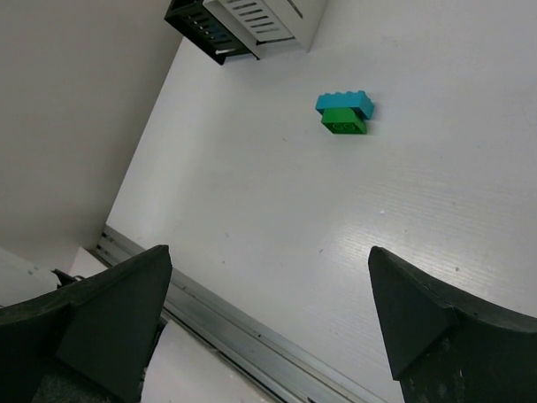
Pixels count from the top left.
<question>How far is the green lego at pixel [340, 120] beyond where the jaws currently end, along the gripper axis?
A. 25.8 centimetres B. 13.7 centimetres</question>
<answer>A</answer>
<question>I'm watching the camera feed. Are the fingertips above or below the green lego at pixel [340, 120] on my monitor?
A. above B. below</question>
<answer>B</answer>
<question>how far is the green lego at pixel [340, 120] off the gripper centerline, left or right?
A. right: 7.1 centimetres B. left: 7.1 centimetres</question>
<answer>A</answer>
